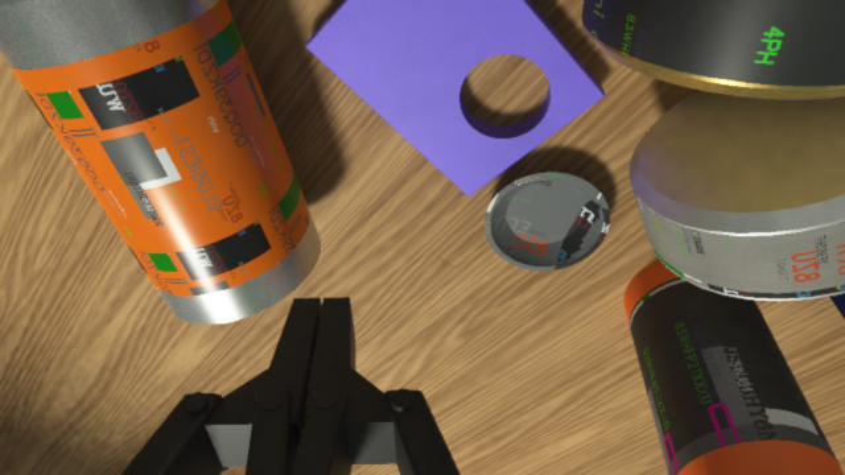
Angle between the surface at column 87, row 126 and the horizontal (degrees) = 5
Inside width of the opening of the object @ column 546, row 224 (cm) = 4.7
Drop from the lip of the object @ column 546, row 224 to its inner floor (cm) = 0.8
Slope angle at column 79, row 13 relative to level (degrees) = 22
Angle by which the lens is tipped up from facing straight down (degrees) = 39
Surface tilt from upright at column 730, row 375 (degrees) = 0
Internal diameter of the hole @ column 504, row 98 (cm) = 3.3
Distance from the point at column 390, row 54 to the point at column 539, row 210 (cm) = 9.4
